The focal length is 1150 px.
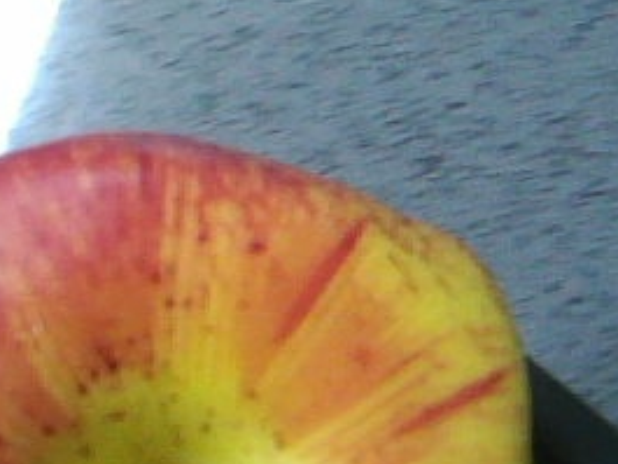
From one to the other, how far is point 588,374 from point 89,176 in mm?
192

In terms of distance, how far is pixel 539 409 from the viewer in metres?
0.098

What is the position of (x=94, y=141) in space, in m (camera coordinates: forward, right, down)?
(0.087, -0.016, -0.007)

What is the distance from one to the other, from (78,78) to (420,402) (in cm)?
20.8

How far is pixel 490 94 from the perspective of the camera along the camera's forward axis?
269mm

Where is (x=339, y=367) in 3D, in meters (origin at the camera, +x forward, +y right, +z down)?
(0.085, 0.002, 0.010)

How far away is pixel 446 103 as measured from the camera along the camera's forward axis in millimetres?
270

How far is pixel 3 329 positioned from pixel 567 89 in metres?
0.208

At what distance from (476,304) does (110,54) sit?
20.4cm

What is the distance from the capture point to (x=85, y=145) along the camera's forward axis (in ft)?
0.283

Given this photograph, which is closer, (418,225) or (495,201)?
(418,225)

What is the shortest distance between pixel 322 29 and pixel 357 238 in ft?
0.635

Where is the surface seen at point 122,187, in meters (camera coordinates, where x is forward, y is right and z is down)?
(0.083, -0.014, -0.003)

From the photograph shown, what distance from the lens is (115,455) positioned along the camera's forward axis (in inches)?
3.41

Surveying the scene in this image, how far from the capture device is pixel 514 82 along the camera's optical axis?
0.269 metres

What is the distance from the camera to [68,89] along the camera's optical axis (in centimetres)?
27.7

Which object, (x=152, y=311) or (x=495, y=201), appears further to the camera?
(x=495, y=201)

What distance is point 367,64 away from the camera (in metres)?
0.273

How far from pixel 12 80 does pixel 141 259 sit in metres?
0.209

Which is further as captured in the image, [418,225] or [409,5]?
[409,5]

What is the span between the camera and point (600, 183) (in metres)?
0.265
